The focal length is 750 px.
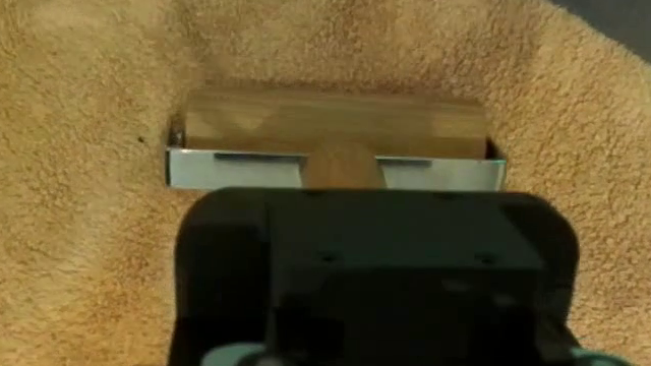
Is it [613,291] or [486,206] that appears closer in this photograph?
[486,206]

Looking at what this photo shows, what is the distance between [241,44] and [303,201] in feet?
0.54

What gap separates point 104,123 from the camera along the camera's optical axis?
0.997 ft

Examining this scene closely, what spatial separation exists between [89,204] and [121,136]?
0.03 metres

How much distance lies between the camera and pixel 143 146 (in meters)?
0.30

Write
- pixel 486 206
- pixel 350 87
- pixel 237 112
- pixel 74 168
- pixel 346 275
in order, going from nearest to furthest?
pixel 346 275, pixel 486 206, pixel 237 112, pixel 74 168, pixel 350 87

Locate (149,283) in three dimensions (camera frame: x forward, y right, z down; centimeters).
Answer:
(29.4, -7.1, 4.0)

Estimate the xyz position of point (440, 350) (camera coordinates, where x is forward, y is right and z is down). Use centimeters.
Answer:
(14.8, 2.3, 3.3)

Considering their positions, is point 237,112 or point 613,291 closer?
point 237,112

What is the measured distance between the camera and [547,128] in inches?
13.40

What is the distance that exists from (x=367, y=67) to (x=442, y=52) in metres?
0.03

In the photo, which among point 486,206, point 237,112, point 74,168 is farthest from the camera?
point 74,168

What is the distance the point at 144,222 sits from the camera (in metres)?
0.30

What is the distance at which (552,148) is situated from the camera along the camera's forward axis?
33.9 cm

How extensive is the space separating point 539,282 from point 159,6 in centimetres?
22.3

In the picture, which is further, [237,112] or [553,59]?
[553,59]

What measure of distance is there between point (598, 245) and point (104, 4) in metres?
0.23

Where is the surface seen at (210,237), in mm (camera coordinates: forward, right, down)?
(162, -25, 12)

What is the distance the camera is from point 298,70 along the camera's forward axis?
32.4cm

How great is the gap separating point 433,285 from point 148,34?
0.691ft

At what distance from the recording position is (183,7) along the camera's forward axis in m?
0.32

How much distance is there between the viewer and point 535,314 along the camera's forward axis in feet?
0.49

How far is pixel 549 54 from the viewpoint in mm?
347
